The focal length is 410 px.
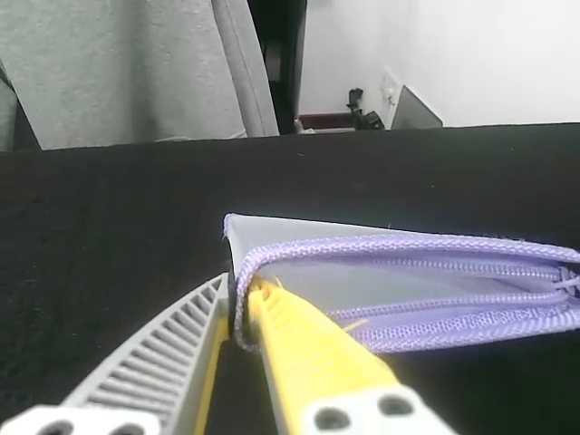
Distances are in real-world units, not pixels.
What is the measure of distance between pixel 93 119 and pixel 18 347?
36.3 centimetres

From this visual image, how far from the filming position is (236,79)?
25.13 inches

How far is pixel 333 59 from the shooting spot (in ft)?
5.121

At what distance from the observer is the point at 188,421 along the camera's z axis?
81mm

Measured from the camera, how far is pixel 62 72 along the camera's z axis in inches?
20.15

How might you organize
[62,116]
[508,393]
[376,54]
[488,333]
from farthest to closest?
1. [376,54]
2. [62,116]
3. [508,393]
4. [488,333]

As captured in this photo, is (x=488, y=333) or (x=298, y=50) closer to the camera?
(x=488, y=333)

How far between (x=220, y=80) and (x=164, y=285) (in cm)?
39.0

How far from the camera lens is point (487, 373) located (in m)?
0.254

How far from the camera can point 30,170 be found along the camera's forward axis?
1.266 ft

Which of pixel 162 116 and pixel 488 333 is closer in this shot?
pixel 488 333

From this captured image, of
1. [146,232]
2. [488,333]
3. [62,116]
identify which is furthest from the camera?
[62,116]

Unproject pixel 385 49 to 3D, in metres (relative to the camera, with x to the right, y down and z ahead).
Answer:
(0.366, -0.554, 1.416)

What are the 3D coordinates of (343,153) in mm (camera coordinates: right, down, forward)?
(68, -60, 427)

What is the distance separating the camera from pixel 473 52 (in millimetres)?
1006

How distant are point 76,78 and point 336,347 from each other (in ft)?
1.770

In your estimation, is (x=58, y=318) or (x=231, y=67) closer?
(x=58, y=318)

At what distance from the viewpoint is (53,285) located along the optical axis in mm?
290

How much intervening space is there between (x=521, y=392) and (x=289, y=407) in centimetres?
23.1

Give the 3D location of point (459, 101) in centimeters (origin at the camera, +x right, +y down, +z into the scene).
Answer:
(47.1, -28.5, 108.1)

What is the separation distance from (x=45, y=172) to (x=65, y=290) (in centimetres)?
14.9

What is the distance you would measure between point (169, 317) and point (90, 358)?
0.183m

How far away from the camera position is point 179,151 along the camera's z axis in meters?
0.418
